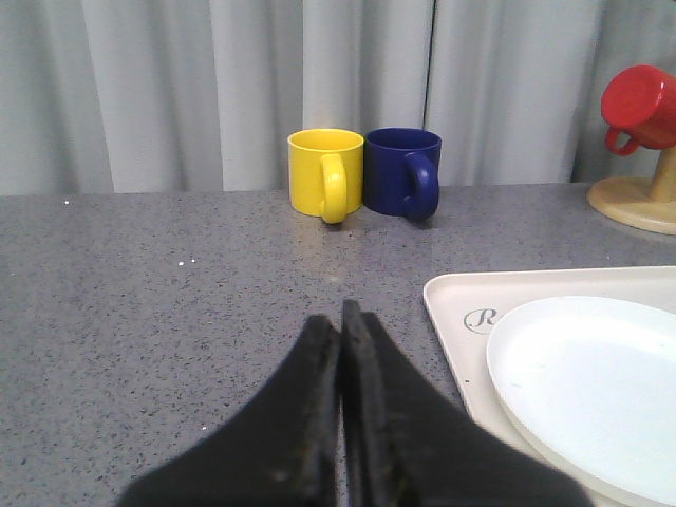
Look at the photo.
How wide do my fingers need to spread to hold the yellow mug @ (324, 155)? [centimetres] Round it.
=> Around 8 centimetres, I'd say.
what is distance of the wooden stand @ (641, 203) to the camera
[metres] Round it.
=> The wooden stand @ (641, 203) sits about 0.61 metres away.
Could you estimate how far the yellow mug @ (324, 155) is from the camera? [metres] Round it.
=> That's 0.56 metres.
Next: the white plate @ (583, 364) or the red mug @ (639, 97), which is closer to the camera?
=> The white plate is closer.
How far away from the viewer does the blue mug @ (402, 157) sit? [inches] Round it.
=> I'd estimate 22 inches.
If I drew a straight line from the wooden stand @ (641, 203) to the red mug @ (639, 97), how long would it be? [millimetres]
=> About 153 millimetres, straight-line.
